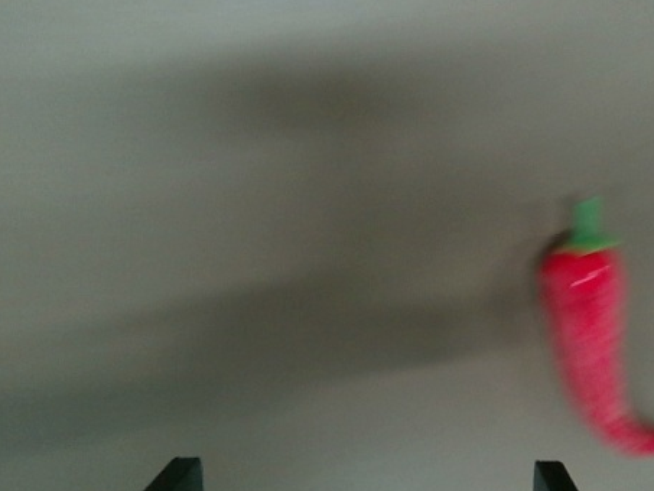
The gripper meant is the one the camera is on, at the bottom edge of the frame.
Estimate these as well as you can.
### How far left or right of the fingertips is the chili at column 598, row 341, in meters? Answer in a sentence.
Taken left-right from the claw, the chili at column 598, row 341 is located 0.095m right.

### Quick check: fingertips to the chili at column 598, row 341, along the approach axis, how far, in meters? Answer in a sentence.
The chili at column 598, row 341 lies ahead of the gripper tips, along the gripper axis, by 0.085m.

